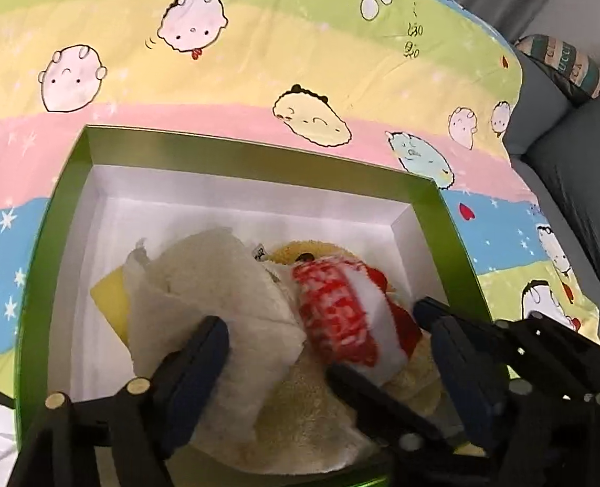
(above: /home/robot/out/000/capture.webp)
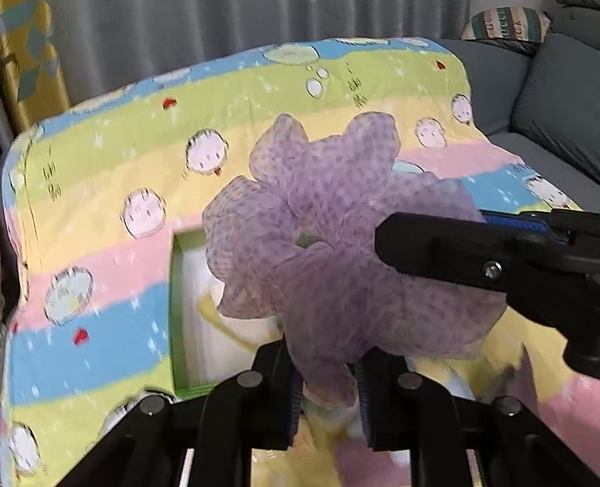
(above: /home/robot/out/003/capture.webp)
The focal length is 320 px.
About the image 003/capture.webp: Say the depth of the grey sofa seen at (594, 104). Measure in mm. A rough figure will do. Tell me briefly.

488 millimeters, roughly.

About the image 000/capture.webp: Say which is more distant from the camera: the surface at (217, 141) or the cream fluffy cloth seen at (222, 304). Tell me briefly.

Probably the surface at (217, 141).

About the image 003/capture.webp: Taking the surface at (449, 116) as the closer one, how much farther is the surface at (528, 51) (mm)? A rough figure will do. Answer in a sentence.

My estimate is 104 millimeters.

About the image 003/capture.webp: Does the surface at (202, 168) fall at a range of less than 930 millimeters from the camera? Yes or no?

Yes.

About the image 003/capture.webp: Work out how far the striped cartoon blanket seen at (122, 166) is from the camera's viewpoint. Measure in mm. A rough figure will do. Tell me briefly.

Close to 447 millimeters.

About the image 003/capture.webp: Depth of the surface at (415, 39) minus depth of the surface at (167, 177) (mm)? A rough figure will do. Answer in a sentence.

The surface at (415, 39) sits 172 millimeters further back.

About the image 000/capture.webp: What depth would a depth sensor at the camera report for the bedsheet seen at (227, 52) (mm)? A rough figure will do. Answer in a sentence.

I'd estimate 297 millimeters.

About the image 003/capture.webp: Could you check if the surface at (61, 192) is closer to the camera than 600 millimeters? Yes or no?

Yes.

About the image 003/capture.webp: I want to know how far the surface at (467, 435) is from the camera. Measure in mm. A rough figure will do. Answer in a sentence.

I'd say 60 millimeters.

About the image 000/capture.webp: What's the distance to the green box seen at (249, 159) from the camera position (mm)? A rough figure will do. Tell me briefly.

Close to 205 millimeters.

